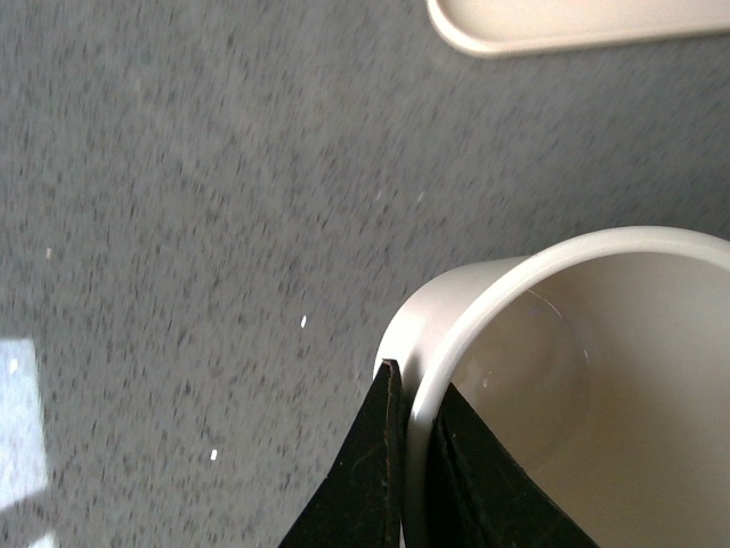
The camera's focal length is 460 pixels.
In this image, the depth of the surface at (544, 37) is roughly 251 millimetres.
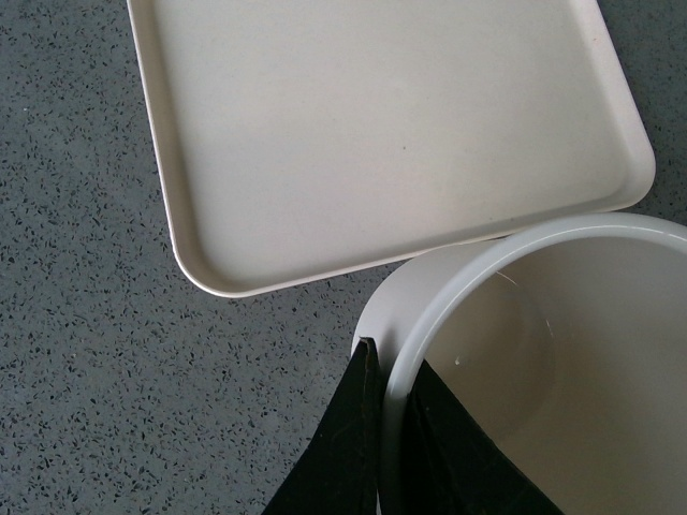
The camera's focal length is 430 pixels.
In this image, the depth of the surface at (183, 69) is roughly 256 millimetres.
